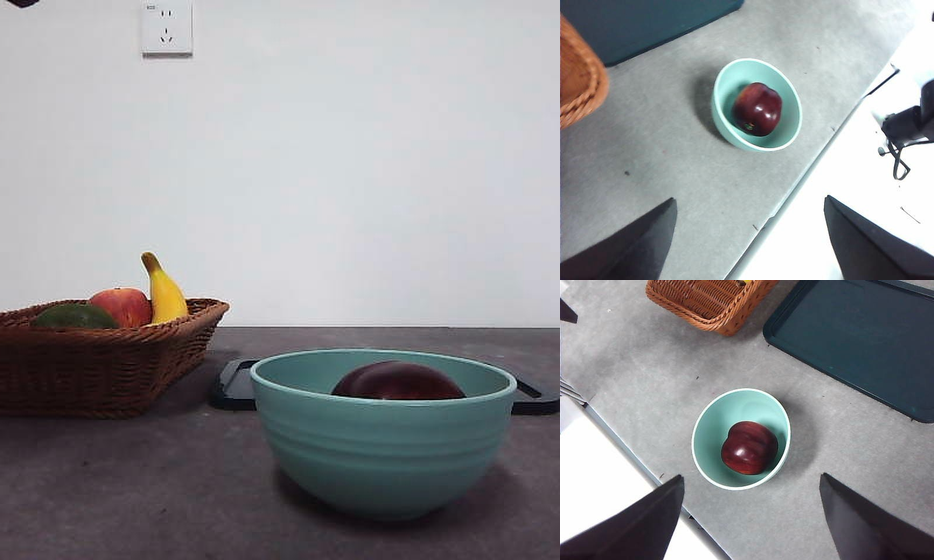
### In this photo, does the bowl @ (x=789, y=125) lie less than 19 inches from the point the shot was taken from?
yes

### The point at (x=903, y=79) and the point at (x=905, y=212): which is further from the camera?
point at (x=903, y=79)

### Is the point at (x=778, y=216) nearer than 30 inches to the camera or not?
yes

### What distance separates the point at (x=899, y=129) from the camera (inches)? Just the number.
18.6

